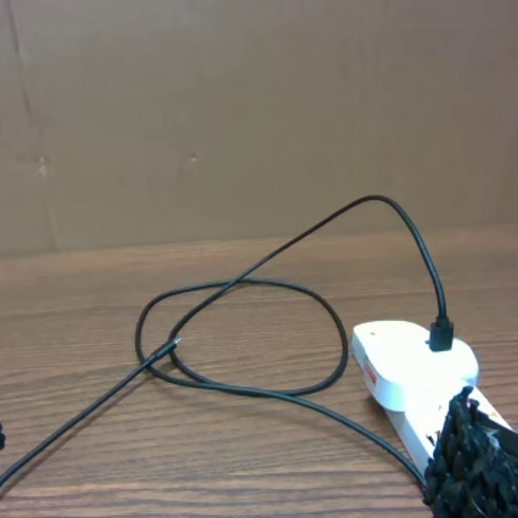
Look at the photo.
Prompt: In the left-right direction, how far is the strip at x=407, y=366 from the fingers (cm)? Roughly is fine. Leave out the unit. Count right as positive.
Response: 12

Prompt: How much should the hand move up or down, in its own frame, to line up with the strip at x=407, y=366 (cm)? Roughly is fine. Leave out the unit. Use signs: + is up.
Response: -12

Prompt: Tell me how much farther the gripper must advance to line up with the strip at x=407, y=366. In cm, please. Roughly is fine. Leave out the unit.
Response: 17

